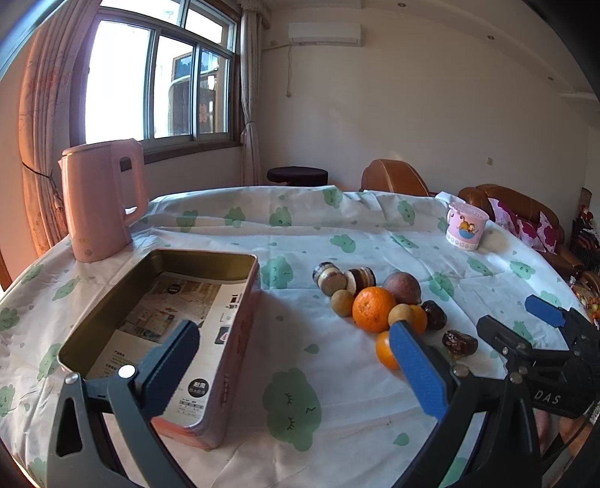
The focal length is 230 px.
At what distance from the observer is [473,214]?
0.369 metres

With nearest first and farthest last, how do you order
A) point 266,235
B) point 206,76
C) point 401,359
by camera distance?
point 401,359 < point 266,235 < point 206,76

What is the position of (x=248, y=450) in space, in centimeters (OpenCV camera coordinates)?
(-3.1, 13.2, 11.3)

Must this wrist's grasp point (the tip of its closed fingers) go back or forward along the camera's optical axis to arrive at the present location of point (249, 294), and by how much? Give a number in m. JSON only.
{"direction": "forward", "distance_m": 0.083}

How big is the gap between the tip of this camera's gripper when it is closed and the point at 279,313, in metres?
0.113

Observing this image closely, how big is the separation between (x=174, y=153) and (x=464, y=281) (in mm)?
1671

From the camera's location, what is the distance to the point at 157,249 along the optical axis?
10.27 inches

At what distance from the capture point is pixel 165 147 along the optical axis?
4.120ft

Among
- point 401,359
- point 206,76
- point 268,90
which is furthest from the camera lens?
point 268,90

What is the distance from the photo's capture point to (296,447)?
0.117 meters

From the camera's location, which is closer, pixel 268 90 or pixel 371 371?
pixel 371 371

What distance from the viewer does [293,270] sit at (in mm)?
312

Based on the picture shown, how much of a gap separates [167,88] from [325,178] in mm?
1614

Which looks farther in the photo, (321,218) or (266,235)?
(321,218)

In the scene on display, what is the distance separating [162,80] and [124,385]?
6.024 ft

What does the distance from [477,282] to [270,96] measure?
266.4cm

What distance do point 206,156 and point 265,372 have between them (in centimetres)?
190.9

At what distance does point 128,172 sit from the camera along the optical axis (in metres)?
0.975

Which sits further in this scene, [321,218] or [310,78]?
[310,78]

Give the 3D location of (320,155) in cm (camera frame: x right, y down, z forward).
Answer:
(30.4, -112.2, 236.3)

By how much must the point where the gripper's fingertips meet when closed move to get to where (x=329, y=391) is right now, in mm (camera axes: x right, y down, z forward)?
(29, 73, 29)

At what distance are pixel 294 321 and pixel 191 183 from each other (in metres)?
1.671

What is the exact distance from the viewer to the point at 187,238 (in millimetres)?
379

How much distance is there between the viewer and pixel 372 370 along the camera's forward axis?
176mm

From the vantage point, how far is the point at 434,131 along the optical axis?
1.905 metres

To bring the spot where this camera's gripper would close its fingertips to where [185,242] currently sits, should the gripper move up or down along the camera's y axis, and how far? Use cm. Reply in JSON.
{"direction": "up", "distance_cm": 6.1}

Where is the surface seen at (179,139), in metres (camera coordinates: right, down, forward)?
(-0.850, -0.877, 1.395)
